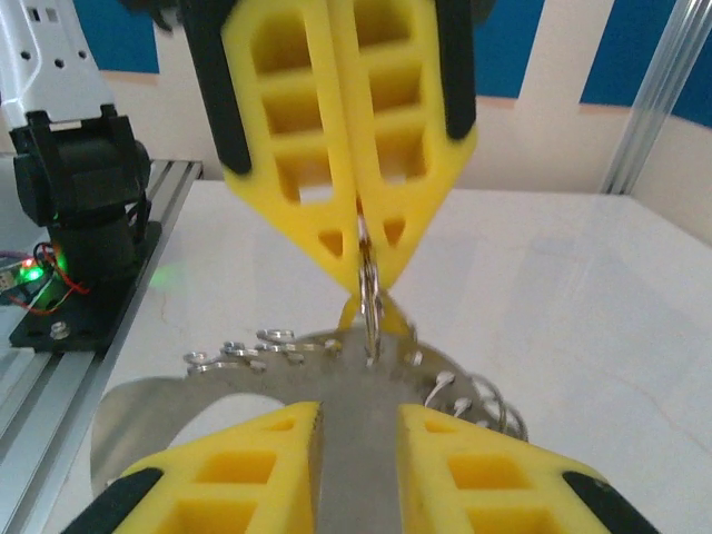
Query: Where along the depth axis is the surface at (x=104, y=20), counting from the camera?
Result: about 55.0 cm
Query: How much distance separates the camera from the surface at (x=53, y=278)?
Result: about 37.9 cm
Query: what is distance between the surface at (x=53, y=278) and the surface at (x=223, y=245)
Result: about 15.7 cm
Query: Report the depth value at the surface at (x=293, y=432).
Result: about 7.6 cm
